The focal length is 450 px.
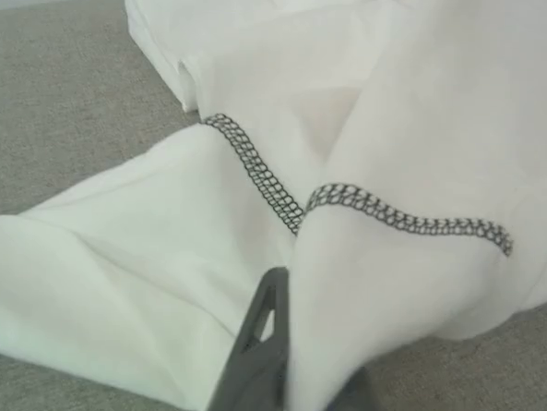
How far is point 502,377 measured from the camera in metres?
0.137

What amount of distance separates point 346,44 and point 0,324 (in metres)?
0.167

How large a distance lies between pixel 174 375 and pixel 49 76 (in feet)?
0.579

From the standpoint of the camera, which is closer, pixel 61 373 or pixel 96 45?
pixel 61 373

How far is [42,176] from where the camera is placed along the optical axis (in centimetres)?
18.5

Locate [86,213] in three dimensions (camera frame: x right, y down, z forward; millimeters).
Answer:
(-61, 3, 153)

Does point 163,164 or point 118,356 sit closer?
point 118,356

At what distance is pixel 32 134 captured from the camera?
203 millimetres

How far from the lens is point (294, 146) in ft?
0.523

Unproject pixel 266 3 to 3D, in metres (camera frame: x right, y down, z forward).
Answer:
(-0.004, -0.102, 0.233)

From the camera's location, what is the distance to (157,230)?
14.9 centimetres

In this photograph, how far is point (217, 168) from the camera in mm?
152

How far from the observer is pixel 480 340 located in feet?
0.470

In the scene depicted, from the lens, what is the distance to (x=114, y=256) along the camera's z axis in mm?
149

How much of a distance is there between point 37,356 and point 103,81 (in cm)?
14.4

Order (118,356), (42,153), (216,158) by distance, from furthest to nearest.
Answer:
(42,153) → (216,158) → (118,356)

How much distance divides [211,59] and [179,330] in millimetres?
109

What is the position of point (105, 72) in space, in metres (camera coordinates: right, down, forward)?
(-0.084, -0.067, 0.237)

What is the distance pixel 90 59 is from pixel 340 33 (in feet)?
0.435

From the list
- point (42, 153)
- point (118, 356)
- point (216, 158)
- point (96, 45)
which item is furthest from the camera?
point (96, 45)

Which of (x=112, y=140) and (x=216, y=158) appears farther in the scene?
(x=112, y=140)

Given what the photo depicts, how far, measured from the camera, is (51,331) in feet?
0.434

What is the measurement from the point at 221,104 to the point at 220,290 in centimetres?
8.1
